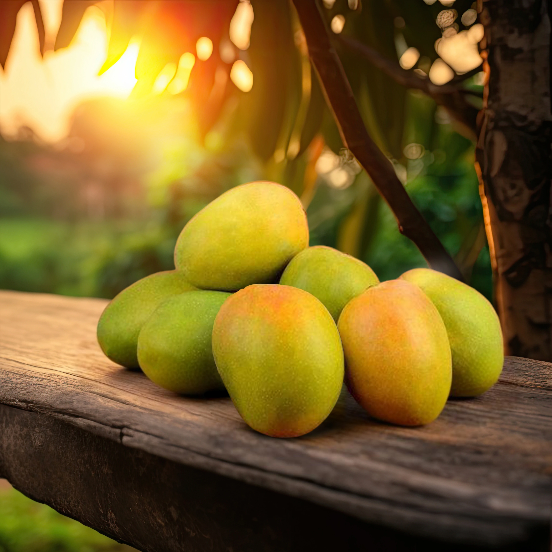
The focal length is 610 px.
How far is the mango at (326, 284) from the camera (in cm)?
57.0
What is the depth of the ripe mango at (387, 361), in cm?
46.7
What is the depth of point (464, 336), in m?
0.54
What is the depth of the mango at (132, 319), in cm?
65.8
